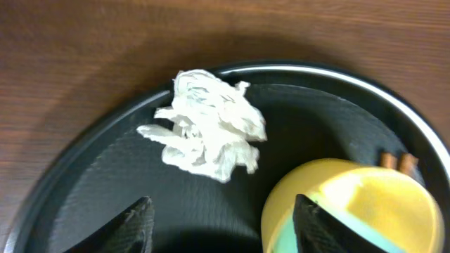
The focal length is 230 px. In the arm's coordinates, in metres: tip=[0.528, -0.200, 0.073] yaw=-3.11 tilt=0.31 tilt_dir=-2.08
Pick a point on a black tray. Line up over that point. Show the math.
Black tray: pixel (336, 117)
Where the gripper would land: (210, 162)
Offset right in the image ≈ 0.102 m
Offset up in the image ≈ 0.026 m
Image right, in the arm's axes = (cos(yaw), sin(yaw)) = (cos(-3.11), sin(-3.11)) = (-1.000, -0.032)
Image up, in the arm's axes = (-sin(yaw), cos(yaw)) = (0.032, -1.000)
Move = offset right · image right + offset up · image up = 0.102 · (-1.000, -0.032) + 0.026 · (0.032, -1.000) = (-0.101, -0.029) m
Target = tip + move = (0.528, -0.200) + (-0.101, -0.029) = (0.427, -0.229) m
Length of the move = √((-0.101)² + (-0.029)²) = 0.105 m
Lined up to begin with (within 0.02 m)? 0.105 ≥ 0.02, so no
